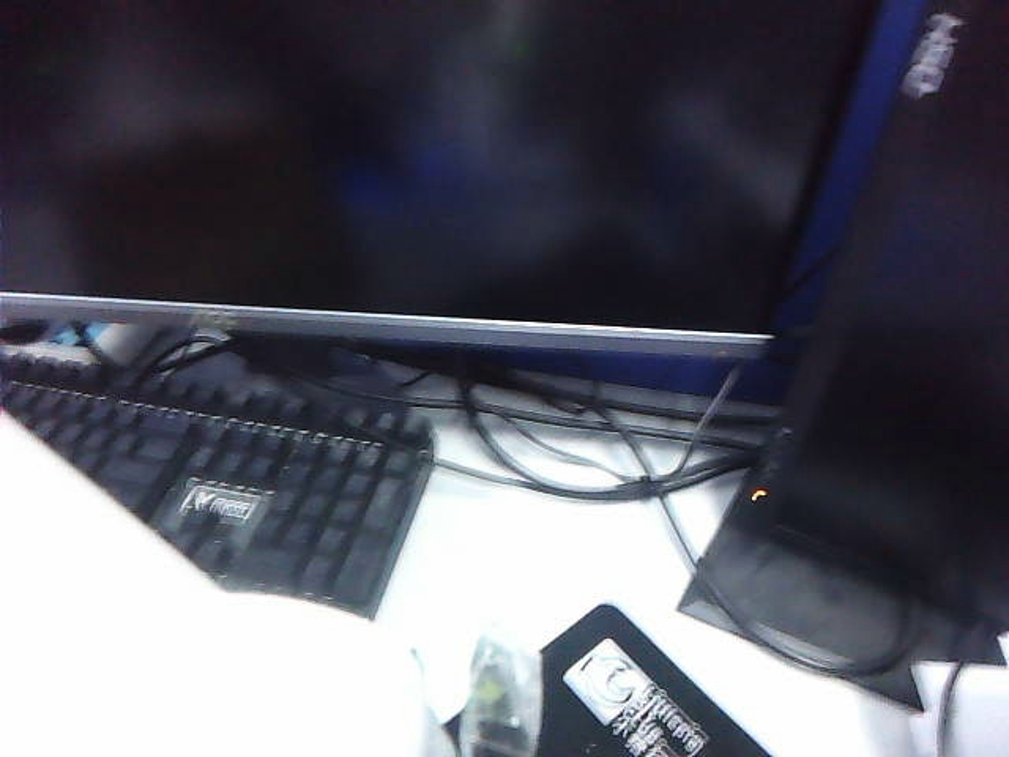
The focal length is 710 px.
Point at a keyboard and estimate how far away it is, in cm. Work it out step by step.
Pixel: (278, 489)
Edge pixels: (47, 444), (410, 517)
Span in pixels = √((410 - 47)² + (517 - 444)²) = 370 px
Real span ≈ 24.0 cm
Distance = focal length × real span / span in pixels = 710 × 24.0 / 370 = 46.1 cm
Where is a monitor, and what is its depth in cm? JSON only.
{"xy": [579, 174], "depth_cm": 35.8}
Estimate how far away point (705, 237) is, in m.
0.375
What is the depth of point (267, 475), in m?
0.444
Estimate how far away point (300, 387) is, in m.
0.509
